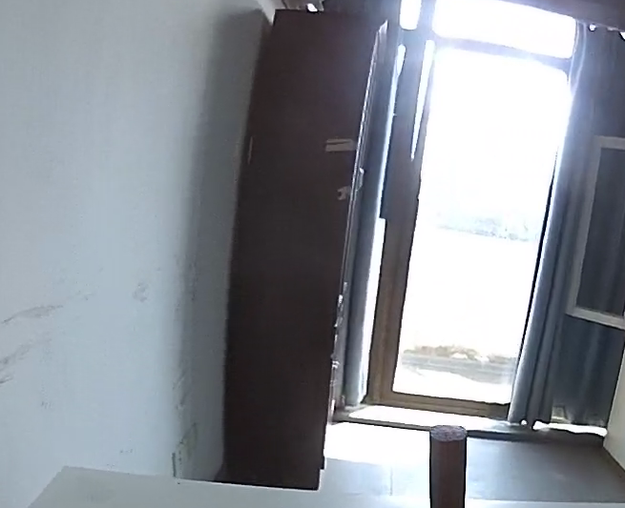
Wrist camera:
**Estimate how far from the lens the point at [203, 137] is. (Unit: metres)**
1.85 m.

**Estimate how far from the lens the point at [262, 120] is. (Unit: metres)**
2.30 m.

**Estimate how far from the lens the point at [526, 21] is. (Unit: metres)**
3.17 m.

